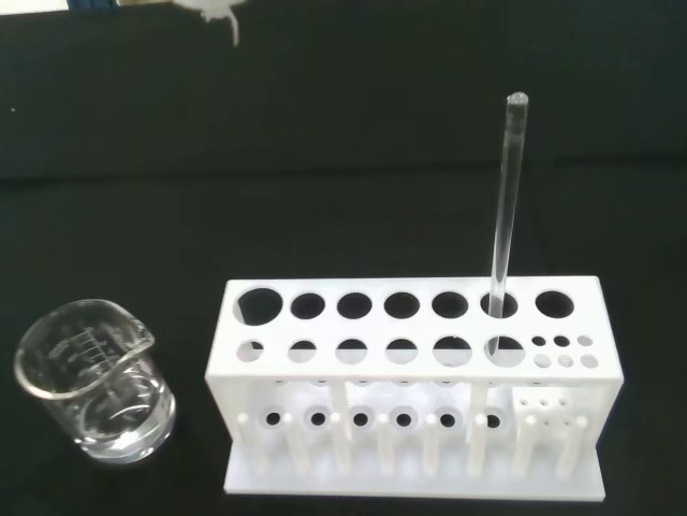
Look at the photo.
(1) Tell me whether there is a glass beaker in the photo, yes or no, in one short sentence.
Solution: Yes, there is a glass beaker in the photo.
(2) Could you estimate how far the white test tube rack at x=413, y=376 is from the camera? In inches, please. Digits only.
Solution: 14
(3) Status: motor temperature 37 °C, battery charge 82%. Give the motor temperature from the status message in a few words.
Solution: 37 °C
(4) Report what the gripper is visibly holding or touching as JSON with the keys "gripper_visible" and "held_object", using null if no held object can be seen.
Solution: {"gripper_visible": false, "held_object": null}
(5) From the viewpoint of this shot, is the spot at pixel x=357, y=342 under 8 inches away?
Solution: nope
(6) Estimate depth: the spot at pixel x=310, y=413. In inches, please. Digits only.
Solution: 17
(7) Next, the distance between the white test tube rack at x=413, y=376 and the spot at pixel x=310, y=413. In inches, please. Digits only.
Solution: 4
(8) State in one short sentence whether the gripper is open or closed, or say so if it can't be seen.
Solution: The gripper's fingers aren't visible, so I can't tell whether it is open or closed.
